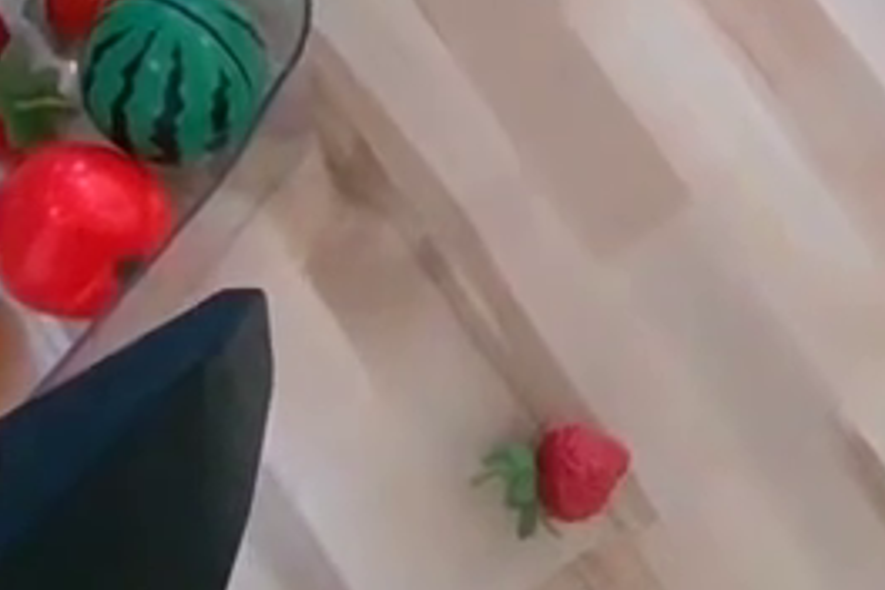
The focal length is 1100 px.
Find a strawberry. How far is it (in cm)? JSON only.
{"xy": [561, 474], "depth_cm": 35.2}
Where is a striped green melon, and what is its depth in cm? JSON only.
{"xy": [172, 65], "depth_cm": 34.3}
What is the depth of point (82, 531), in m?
0.067
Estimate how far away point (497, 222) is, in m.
0.398
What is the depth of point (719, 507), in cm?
37.7
